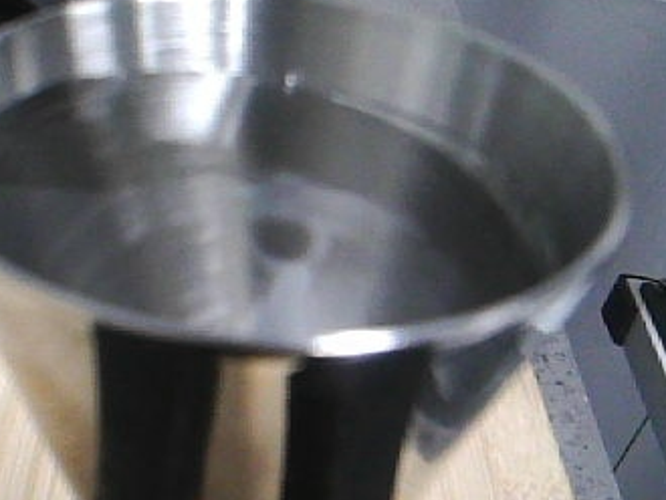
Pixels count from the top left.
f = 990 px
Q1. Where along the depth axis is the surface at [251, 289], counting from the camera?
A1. Somewhere near 0.088 m.

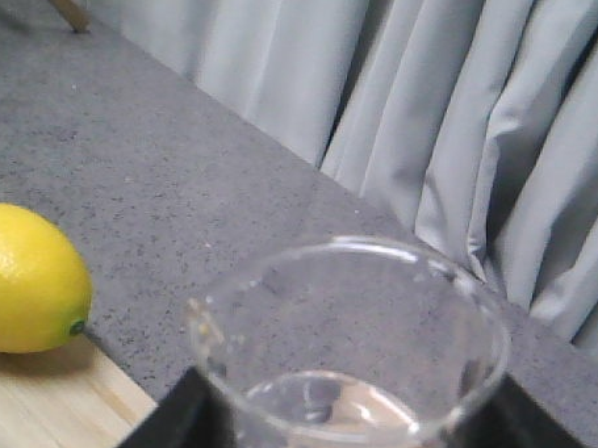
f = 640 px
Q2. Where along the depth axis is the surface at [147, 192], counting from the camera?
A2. Somewhere near 0.520 m.

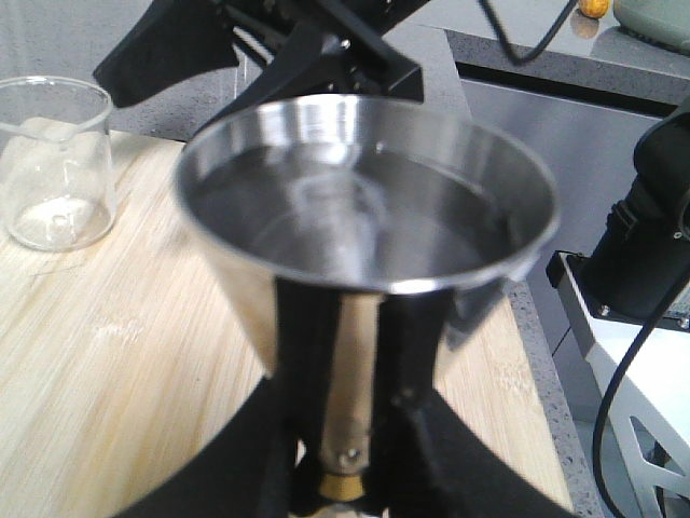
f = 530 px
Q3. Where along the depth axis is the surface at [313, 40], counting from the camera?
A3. Somewhere near 0.205 m.

